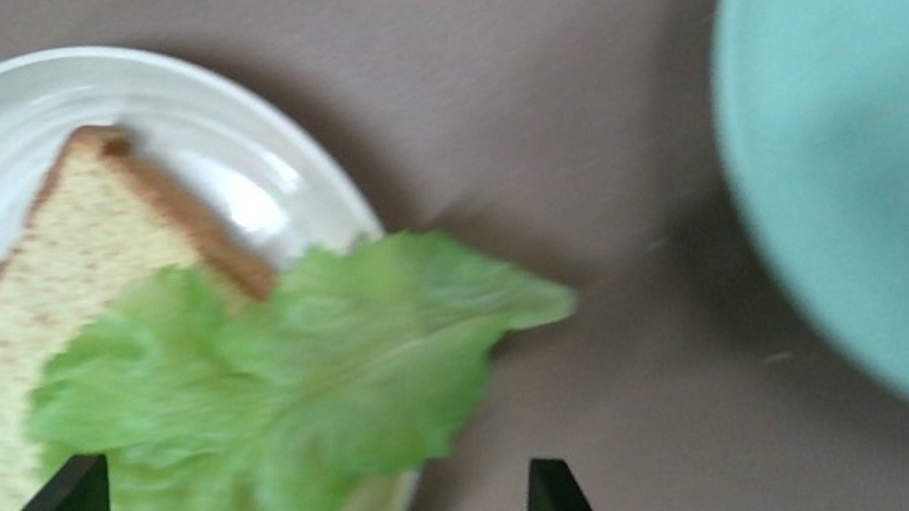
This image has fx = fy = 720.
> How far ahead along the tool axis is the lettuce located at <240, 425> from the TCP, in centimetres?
3.9 cm.
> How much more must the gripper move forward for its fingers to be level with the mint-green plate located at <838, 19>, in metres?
0.028 m.
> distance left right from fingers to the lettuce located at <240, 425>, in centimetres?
2.6 cm to the left.
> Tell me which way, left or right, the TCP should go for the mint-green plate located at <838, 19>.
Right.
